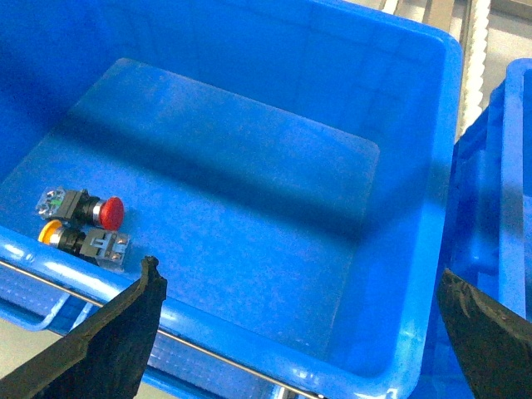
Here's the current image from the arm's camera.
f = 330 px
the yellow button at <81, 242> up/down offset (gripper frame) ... 115 millimetres down
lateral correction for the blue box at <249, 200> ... Left
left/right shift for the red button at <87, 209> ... 198 millimetres left
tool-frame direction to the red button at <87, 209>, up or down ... Down
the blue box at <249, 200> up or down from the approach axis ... Down
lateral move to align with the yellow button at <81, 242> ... 192 millimetres left
